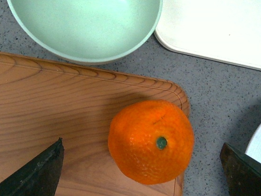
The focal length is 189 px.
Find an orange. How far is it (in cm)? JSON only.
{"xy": [151, 141], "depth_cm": 13.5}
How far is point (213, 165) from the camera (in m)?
0.229
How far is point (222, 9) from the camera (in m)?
0.254
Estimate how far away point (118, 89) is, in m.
0.204
